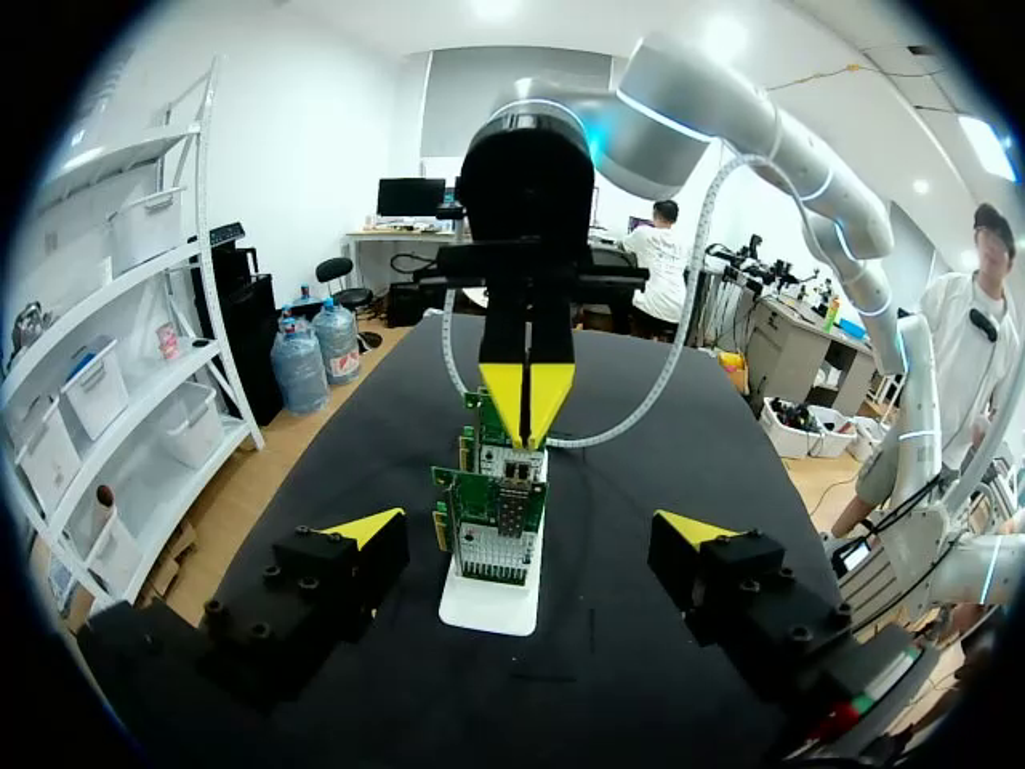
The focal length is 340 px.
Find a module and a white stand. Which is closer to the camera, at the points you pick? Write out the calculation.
Module: at (489, 511), depth ~ 19.4 cm
White stand: at (474, 604), depth ~ 23.8 cm
Comparison: 19.4 < 23.8
Closer: module
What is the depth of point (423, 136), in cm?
241.0
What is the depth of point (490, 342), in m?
0.19
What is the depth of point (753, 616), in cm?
4.7
